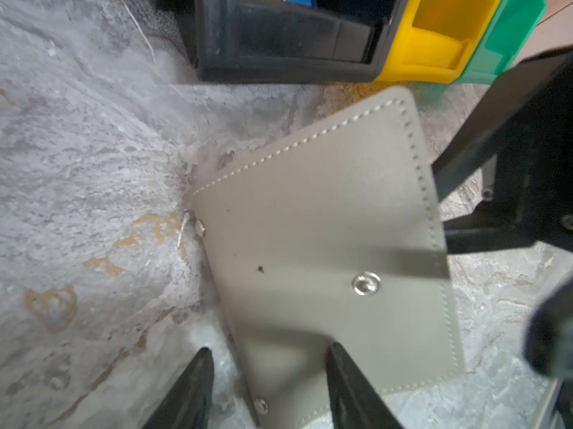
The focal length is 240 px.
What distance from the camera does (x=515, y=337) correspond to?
10.02 inches

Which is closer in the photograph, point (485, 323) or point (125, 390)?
point (125, 390)

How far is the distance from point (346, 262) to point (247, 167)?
4.7 cm

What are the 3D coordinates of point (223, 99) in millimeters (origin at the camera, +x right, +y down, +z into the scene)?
(-35, -59, 131)

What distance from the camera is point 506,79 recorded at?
0.10 m

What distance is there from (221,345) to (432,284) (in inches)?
3.41

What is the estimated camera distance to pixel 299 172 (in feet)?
0.27

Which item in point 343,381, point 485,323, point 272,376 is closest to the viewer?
point 343,381

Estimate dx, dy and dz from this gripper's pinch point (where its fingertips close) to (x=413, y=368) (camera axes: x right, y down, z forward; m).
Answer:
(0.056, 0.001, 0.001)

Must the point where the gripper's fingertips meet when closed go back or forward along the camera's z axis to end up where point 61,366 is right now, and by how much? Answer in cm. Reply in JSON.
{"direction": "back", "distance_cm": 1.8}

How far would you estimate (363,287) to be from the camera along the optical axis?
0.289ft

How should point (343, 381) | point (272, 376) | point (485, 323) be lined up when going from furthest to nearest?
point (485, 323) → point (272, 376) → point (343, 381)

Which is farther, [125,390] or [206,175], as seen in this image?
[206,175]

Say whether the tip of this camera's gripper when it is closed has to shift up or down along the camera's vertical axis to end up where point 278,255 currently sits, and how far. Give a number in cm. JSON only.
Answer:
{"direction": "up", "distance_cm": 3.9}

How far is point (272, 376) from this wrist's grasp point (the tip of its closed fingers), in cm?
1.1

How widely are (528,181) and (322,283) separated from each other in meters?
0.09

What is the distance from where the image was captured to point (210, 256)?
0.10m

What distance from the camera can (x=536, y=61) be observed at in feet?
0.31

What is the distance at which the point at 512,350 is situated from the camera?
0.807ft

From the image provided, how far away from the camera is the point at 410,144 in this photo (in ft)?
0.26

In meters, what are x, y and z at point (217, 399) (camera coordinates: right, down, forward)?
(-0.029, 0.073, 0.097)

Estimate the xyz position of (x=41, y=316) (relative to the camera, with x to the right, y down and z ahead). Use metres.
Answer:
(-0.083, 0.032, 0.074)

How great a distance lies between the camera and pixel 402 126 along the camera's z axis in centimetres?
7.7

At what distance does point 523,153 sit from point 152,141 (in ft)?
0.48

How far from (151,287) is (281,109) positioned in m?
0.12

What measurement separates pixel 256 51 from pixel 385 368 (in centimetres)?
13.2

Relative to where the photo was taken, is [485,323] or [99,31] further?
[485,323]
